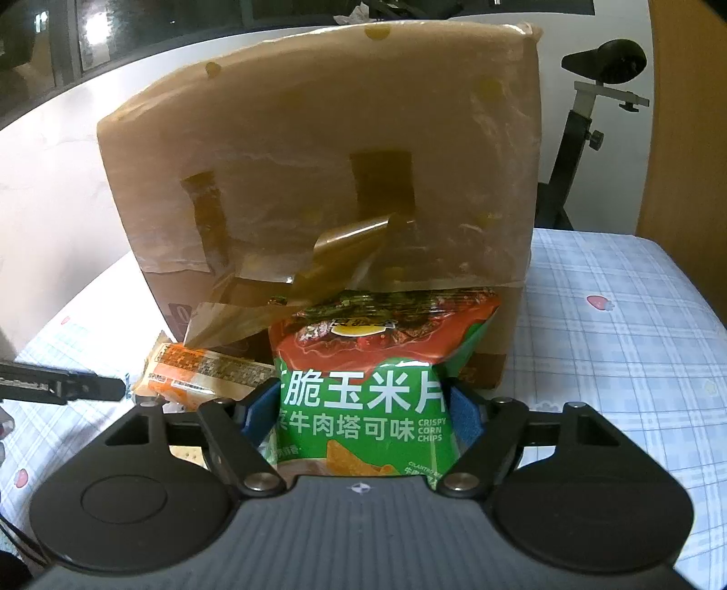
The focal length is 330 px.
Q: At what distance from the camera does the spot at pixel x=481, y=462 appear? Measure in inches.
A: 2.4 inches.
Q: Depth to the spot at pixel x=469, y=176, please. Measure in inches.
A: 5.4 inches.
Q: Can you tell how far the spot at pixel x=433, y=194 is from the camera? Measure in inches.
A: 5.8 inches.
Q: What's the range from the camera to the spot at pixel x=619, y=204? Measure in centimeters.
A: 80.9 centimeters.
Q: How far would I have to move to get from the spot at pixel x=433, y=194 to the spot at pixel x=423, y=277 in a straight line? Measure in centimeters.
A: 4.6 centimeters.
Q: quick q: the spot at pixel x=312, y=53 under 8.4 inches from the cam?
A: Yes.
